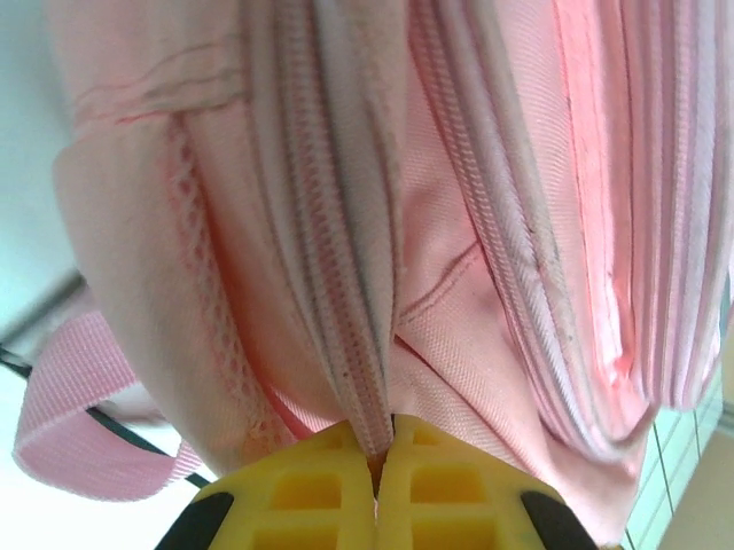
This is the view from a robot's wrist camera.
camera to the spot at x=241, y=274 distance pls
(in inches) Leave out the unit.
3
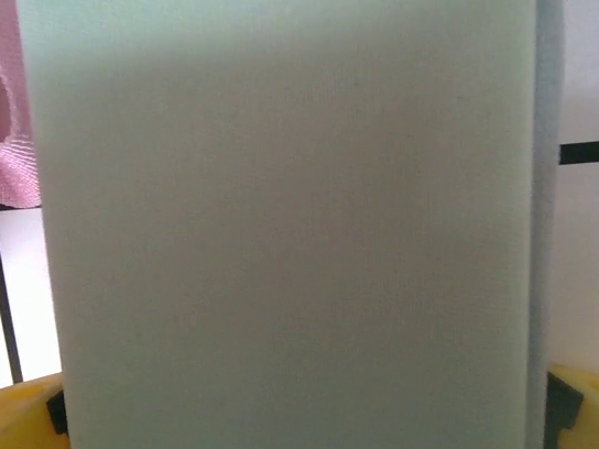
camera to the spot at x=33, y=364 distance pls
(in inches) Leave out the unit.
5
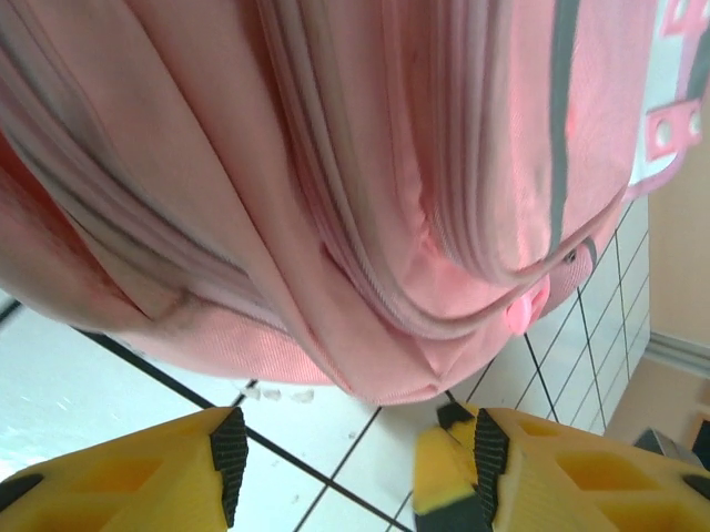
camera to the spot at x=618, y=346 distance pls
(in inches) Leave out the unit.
26
